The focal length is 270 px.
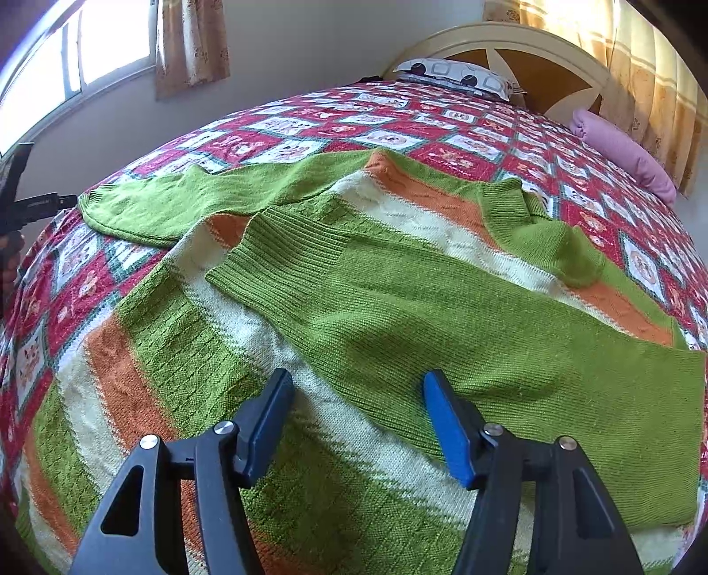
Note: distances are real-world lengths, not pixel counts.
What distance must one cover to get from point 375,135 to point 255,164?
0.175 m

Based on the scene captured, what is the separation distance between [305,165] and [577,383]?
0.894 ft

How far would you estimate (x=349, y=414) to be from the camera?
106 mm

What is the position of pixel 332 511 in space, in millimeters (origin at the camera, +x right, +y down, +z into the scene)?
(-9, 77, 80)

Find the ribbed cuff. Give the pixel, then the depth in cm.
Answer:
(266, 261), 15.4 cm

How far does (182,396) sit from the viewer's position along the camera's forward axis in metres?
0.105

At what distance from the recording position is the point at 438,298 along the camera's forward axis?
0.465ft

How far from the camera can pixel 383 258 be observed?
0.531ft

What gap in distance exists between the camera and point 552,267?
153mm

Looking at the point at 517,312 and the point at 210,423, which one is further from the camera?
the point at 517,312

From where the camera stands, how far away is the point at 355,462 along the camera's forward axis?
0.094 m

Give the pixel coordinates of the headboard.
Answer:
(531, 44)

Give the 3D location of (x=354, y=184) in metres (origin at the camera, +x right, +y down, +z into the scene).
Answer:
(-0.001, -0.096, 0.202)

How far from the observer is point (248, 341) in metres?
0.125

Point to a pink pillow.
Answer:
(624, 155)

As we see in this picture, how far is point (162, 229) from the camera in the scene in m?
0.188

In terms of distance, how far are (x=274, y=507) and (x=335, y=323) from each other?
0.276ft

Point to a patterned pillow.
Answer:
(456,75)

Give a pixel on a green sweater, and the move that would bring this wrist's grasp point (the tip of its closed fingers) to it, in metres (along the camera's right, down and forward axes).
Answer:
(398,319), offset (0.019, -0.030, -0.004)

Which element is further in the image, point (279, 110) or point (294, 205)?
point (279, 110)

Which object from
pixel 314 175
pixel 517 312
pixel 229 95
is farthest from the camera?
pixel 229 95

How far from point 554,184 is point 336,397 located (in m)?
0.400
